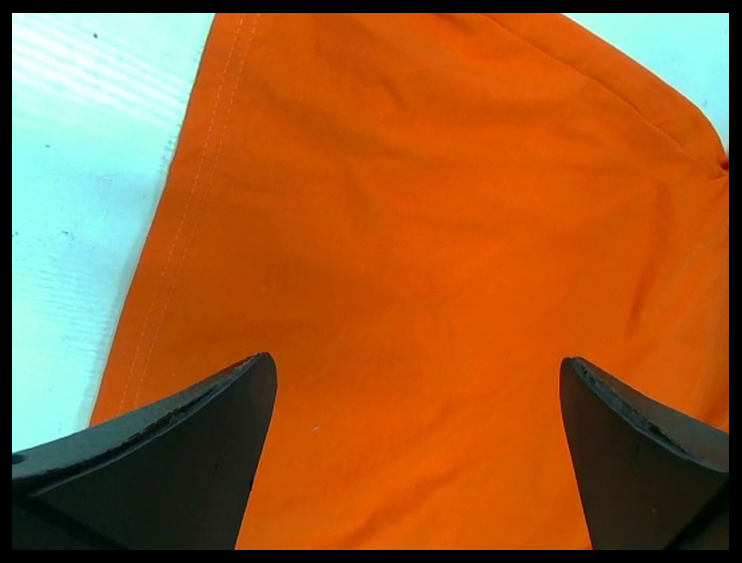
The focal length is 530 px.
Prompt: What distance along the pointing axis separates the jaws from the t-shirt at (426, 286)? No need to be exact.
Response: The t-shirt at (426, 286) lies ahead of the gripper tips, along the gripper axis, by 13 cm.

